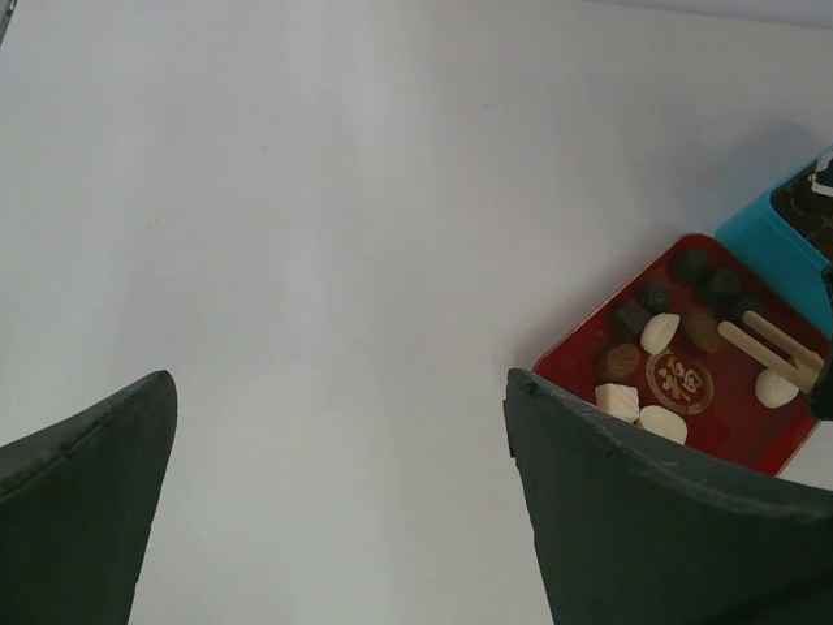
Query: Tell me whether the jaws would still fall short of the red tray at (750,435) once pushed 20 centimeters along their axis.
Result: No
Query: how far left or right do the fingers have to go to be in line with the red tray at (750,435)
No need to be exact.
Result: From here, 31 centimeters to the right.
